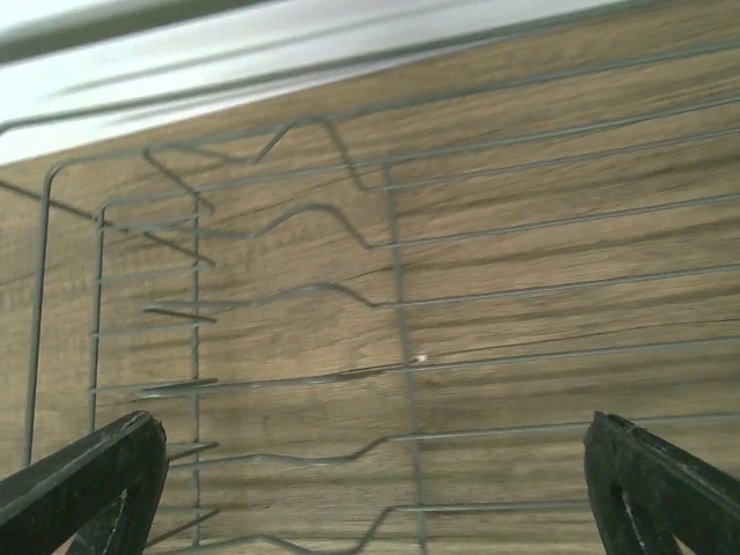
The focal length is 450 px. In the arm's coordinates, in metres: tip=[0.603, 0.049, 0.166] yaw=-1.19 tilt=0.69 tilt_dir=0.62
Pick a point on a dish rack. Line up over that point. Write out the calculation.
Dish rack: pixel (170, 220)
Spot straight below the gripper: (426, 407)
Offset right in the picture: about -0.152 m
Offset up in the picture: about 0.107 m
Picture right, in the arm's axes = (cos(yaw), sin(yaw)) = (cos(-1.19), sin(-1.19)) = (0.372, -0.928)
Picture up, in the arm's axes = (-sin(yaw), cos(yaw)) = (0.928, 0.372)
Move = offset right * picture right + offset up * picture up = -0.152 * (0.372, -0.928) + 0.107 * (0.928, 0.372) = (0.043, 0.181) m
Target = tip + move = (0.603, 0.049) + (0.043, 0.181) = (0.646, 0.230) m
Distance to move = sqrt(0.043^2 + 0.181^2) = 0.186 m
Lined up to begin with (within 0.02 m)? 0.186 >= 0.02, so no
